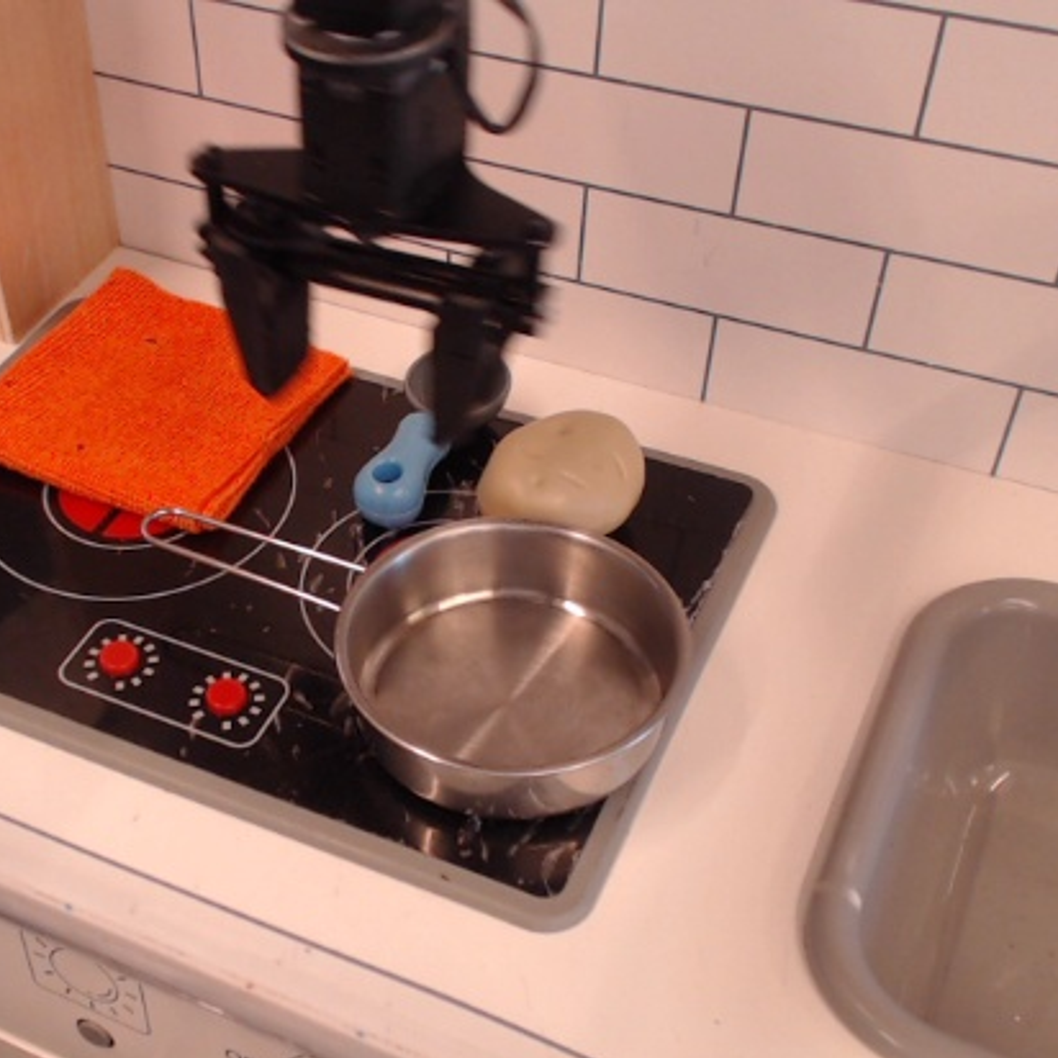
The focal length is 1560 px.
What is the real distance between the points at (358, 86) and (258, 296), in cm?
7.1
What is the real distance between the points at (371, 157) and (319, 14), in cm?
3.6
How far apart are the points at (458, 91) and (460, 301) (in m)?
0.06
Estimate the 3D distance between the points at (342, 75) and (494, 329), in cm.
7.6
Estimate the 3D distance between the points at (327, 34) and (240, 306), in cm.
8.5
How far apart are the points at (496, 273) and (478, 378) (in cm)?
2.9
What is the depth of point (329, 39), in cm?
36.4
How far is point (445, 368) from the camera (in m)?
0.41
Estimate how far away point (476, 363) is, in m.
0.41
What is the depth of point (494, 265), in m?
0.40
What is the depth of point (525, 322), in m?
0.40
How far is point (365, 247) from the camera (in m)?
0.42
